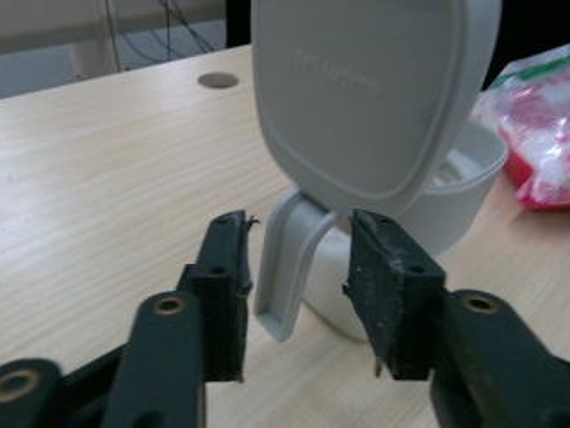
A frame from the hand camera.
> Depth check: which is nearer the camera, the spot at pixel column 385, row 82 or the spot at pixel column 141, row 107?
the spot at pixel column 385, row 82
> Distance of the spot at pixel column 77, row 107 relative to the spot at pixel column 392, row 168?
Estimated: 36.8 centimeters.
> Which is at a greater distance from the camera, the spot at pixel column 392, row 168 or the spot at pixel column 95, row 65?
My answer is the spot at pixel column 95, row 65.
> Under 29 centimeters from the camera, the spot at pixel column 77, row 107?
no
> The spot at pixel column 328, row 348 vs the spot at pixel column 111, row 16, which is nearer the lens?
The spot at pixel column 328, row 348 is closest.
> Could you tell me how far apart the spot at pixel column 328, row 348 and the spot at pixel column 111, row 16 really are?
About 163.6 centimeters apart.
